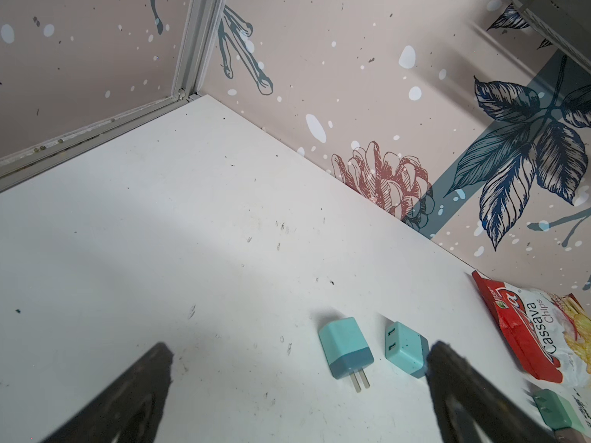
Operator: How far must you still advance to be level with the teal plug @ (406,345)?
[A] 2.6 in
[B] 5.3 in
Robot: [B]
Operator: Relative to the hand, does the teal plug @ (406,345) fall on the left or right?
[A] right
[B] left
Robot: [A]
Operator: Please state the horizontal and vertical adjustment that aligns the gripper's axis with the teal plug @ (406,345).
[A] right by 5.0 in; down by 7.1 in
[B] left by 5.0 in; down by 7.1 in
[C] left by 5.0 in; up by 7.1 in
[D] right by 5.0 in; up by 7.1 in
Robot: [A]
